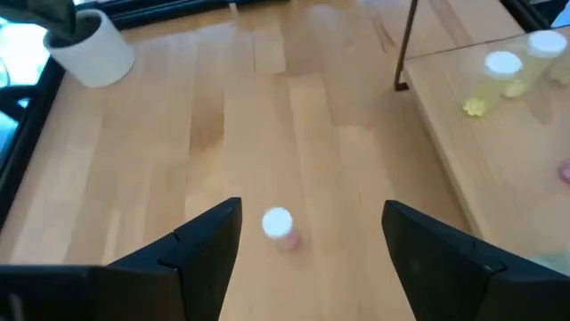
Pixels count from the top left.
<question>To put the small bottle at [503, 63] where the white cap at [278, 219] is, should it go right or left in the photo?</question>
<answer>left</answer>
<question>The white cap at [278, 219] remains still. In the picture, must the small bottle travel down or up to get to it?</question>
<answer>down</answer>
